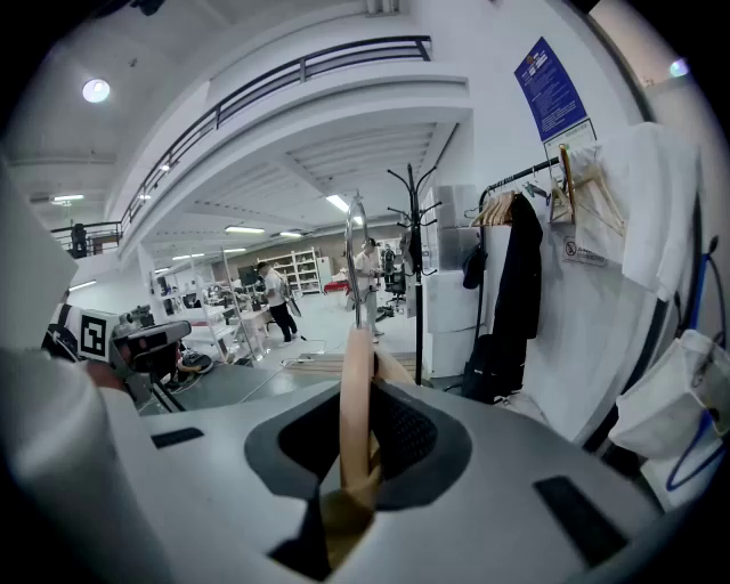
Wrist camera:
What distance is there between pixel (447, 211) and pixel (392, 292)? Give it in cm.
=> 342.2 cm
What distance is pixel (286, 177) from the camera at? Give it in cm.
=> 233.9 cm
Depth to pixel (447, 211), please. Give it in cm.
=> 116.0 cm
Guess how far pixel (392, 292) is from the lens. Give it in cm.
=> 453.0 cm
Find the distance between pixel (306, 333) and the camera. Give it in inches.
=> 137.2 in
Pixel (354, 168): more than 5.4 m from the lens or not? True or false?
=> False
